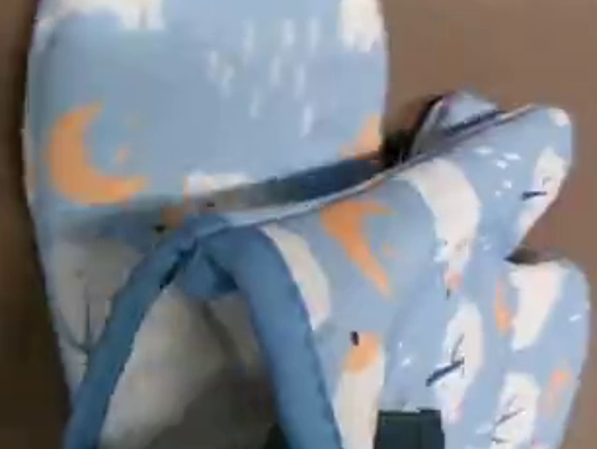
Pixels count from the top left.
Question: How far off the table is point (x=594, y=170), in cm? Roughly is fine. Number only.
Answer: 0

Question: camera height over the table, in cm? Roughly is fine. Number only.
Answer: 19

